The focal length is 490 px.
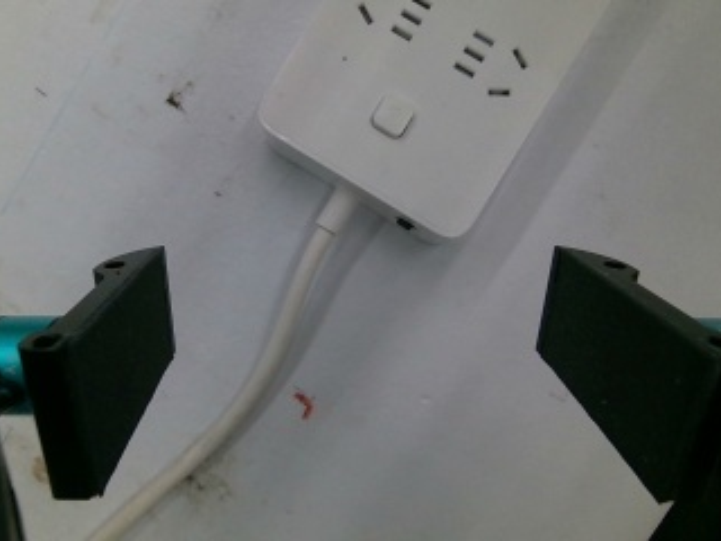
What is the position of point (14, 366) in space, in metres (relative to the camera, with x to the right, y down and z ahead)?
(-0.055, 0.015, 0.072)

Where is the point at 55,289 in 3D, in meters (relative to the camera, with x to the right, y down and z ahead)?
(-0.129, 0.008, 0.194)

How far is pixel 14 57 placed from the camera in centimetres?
19.3

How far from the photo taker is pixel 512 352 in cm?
20.2

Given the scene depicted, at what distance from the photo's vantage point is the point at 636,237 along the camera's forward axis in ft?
0.67

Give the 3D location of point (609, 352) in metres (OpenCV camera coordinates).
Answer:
(0.044, 0.015, 0.091)

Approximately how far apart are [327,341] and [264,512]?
0.08 meters

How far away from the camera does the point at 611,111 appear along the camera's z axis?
20.5 cm

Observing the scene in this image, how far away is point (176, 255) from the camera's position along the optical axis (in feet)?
0.64

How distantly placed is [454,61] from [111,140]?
0.457 ft

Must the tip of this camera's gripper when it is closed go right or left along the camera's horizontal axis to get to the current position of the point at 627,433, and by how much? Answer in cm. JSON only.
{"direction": "right", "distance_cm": 4.6}

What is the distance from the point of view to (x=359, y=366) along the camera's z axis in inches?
7.86

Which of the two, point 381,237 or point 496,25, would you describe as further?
point 381,237

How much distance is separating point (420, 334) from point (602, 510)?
10.1 centimetres

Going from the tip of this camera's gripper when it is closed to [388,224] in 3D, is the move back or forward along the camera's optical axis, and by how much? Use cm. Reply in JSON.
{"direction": "forward", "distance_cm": 8.8}

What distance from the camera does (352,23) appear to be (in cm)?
17.1

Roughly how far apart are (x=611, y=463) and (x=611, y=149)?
0.12 metres

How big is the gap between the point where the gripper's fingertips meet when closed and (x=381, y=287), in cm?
8.9

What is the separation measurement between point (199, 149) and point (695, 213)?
0.658 feet

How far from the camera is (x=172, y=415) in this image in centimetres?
19.6

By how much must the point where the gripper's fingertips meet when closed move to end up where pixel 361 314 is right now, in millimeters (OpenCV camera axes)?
(1, 16, 88)

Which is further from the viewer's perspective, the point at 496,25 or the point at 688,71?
the point at 688,71

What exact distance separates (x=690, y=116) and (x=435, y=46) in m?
0.11

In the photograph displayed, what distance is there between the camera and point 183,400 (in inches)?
7.73

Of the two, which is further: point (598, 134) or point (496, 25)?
point (598, 134)
